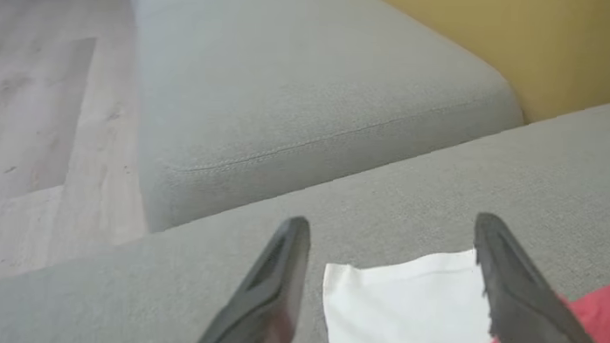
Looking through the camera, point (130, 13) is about 2.45m away.
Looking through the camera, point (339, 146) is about 0.56m away.
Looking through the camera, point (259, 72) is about 0.66m away.
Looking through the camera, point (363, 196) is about 0.39m away.
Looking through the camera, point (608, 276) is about 0.26m away.
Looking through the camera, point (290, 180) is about 0.55m away.
